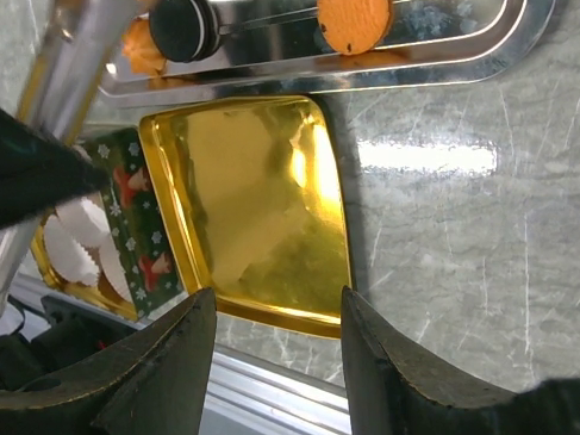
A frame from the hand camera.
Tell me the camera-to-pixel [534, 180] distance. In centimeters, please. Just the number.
23.6
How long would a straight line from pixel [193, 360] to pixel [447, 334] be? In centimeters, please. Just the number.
22.6
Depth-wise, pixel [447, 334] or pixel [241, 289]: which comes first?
pixel [447, 334]
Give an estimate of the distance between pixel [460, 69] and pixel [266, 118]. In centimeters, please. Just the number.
13.3
